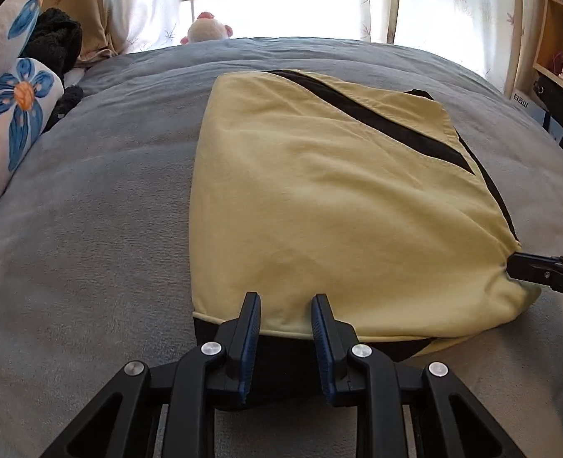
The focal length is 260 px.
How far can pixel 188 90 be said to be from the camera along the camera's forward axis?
15.60 inches

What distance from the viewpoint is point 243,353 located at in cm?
7.5

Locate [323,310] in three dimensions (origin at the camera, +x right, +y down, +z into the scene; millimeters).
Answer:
(17, 34, 102)

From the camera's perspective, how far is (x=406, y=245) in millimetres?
156

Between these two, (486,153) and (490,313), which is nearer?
(490,313)

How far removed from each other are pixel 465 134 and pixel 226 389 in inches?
19.56

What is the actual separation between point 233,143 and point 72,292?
20.6 centimetres

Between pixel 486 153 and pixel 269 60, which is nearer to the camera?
pixel 486 153

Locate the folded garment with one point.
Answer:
(325, 197)

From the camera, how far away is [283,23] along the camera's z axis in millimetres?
784

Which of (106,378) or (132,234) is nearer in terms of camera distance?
(106,378)

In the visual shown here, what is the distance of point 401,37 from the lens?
76.9cm

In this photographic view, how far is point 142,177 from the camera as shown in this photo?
0.262 meters

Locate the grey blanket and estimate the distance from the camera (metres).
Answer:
(96, 214), 0.230 metres

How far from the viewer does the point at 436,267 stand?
14.9 cm

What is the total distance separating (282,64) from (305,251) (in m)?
0.518

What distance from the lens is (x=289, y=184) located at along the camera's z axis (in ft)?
0.604

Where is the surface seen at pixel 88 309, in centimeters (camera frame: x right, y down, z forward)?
(-16.6, 6.8, 16.5)

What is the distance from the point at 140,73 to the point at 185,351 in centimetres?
70.8
